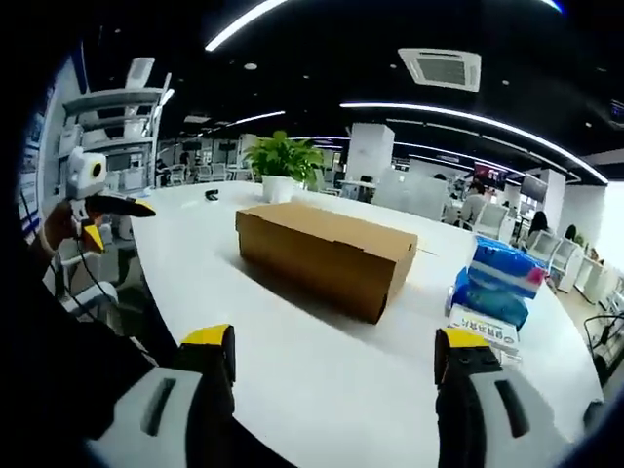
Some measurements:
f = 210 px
Say the depth of point column 183, row 141. Roughly is fine.
4390 millimeters.
Tell me the distance from the viewpoint to point column 363, row 282. Roughly is fine.
250 millimeters.
What distance separates point column 228, row 262 from the camera? Roughly is fine.
360 millimeters.
What depth does the camera see point column 380, row 308 at? Roughly is fine.
247 millimeters.
How far from the camera would you say point column 162, row 289 is? Roughly is fine.
240 millimeters.
